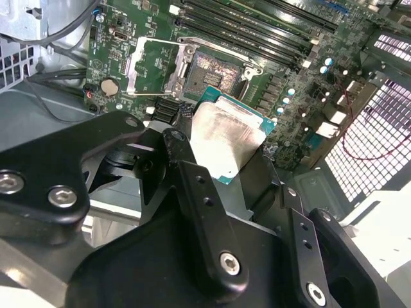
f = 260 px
What's the camera's distance to the cpu cover at (149, 67)?
A) 41.3 cm
B) 29.5 cm
C) 57.9 cm
B)
Tell me the distance between the cpu cover at (149, 67) and the spot at (84, 58).
A) 13.4 cm
B) 8.2 cm
B)
Give the depth of the spot at (114, 109) relative to the camera.
A) 32.7 cm
B) 71.7 cm
A)
What depth does the camera see the spot at (319, 188) at?
A) 124.5 cm
B) 14.1 cm
C) 60.3 cm
D) 29.2 cm
D)
How far back from the lens is the spot at (297, 114)?
A) 32.4 cm
B) 17.6 cm
C) 9.5 cm
A)
